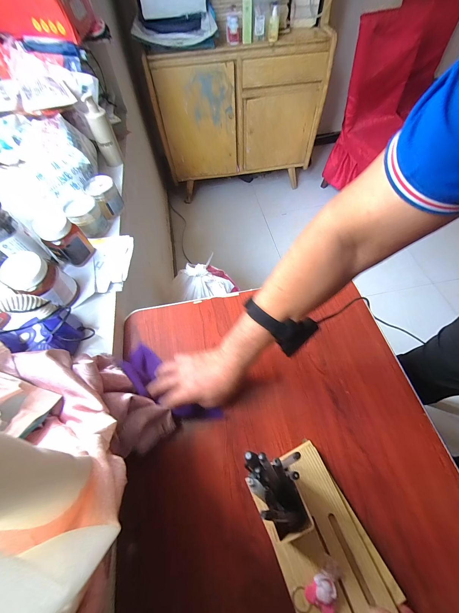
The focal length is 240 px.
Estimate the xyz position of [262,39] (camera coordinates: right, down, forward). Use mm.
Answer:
(168, -1352, 1233)

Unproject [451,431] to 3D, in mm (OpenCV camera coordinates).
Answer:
(945, 532, 1036)

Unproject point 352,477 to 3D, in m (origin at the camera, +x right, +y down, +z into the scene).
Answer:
(0.199, 0.276, 0.393)

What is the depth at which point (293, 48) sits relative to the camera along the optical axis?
1300 millimetres

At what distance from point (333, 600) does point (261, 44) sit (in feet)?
6.401

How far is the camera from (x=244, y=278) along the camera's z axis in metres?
2.123

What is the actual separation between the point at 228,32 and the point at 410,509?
186.9 cm

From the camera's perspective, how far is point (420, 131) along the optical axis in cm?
19.3

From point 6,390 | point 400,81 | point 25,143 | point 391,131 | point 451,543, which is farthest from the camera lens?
point 391,131

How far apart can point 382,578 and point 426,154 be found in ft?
1.630

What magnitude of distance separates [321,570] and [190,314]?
17.90 inches

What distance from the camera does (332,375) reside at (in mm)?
478

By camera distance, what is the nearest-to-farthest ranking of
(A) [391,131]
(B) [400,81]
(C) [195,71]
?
(C) [195,71], (B) [400,81], (A) [391,131]

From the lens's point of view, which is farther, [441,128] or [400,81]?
[400,81]

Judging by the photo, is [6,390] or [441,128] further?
[6,390]

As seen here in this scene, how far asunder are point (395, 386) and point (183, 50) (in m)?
1.662

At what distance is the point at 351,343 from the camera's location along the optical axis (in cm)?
50.8

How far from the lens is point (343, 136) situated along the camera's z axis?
158.9cm

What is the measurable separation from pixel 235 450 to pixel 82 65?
1.124 metres

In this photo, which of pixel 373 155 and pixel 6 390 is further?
pixel 373 155

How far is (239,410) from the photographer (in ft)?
1.455

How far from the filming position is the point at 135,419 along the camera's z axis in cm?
38.1

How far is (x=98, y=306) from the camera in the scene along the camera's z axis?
0.529m
